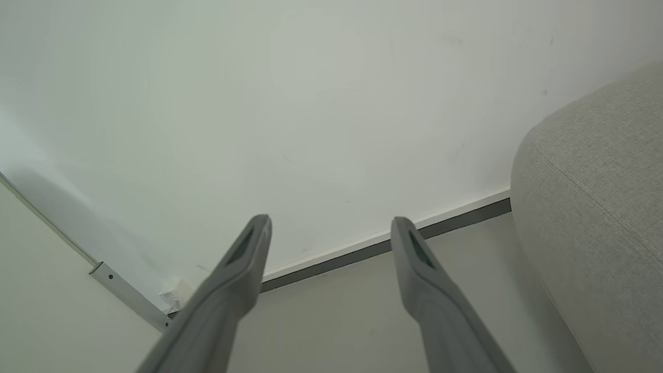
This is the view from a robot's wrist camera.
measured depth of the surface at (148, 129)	744 millimeters
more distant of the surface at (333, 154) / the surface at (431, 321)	the surface at (333, 154)
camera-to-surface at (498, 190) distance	724 millimeters
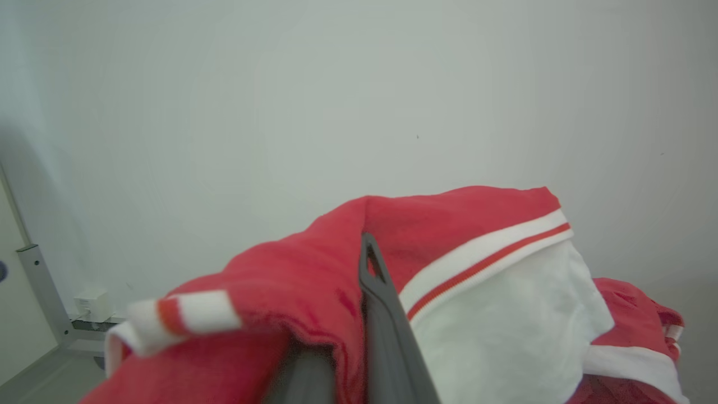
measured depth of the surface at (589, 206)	626 millimeters
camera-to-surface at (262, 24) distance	580 millimeters
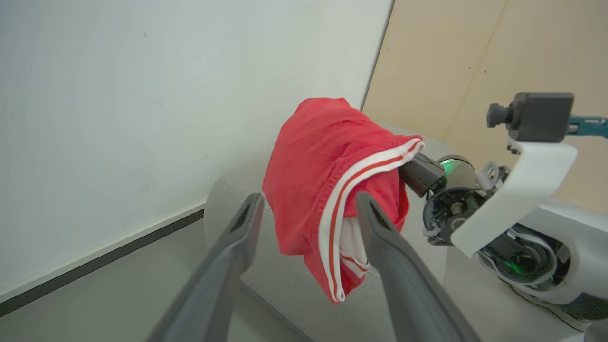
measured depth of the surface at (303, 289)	453 millimeters
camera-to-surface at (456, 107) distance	1388 millimeters
